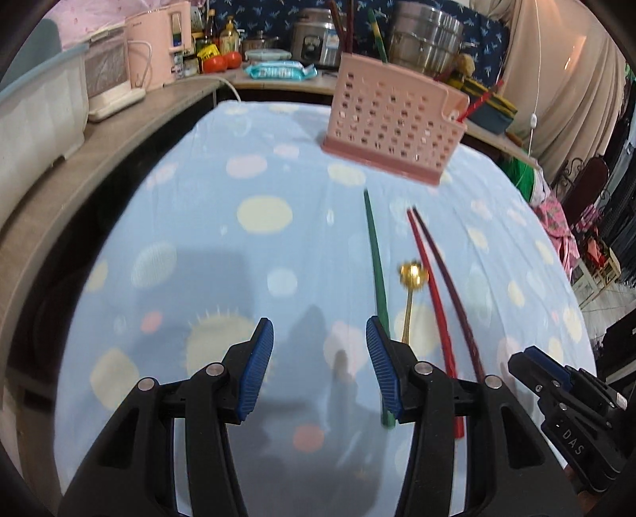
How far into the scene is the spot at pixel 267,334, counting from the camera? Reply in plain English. Looks like 0.109 m.
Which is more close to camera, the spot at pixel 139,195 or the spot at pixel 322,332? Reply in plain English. The spot at pixel 322,332, I think.
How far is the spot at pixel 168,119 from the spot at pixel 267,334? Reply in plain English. Around 0.399 m.
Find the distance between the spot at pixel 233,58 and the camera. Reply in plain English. About 0.610 m.
